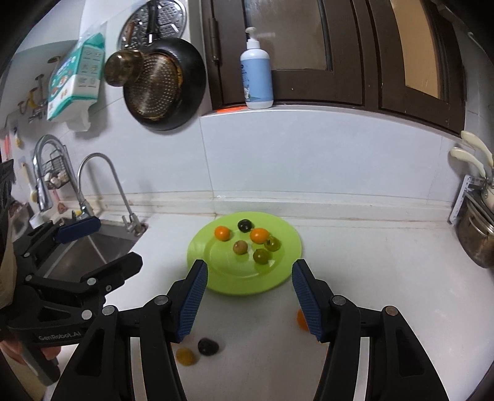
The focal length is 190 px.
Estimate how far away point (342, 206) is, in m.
0.401
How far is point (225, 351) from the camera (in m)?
0.207
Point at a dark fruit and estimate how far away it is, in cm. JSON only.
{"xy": [208, 347], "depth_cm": 19.5}
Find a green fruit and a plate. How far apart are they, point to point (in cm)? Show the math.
Green fruit: pixel (271, 244), depth ~ 34.2 cm
Plate: pixel (234, 274), depth ~ 31.6 cm
Gap in the image plane ~ 8.3 cm
Depth gap = 34.2 - 31.6 = 2.6 cm
Distance = sqrt(gap in the image plane**2 + depth gap**2) = sqrt(8.3**2 + 2.6**2) = 8.7 cm
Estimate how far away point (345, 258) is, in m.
0.321
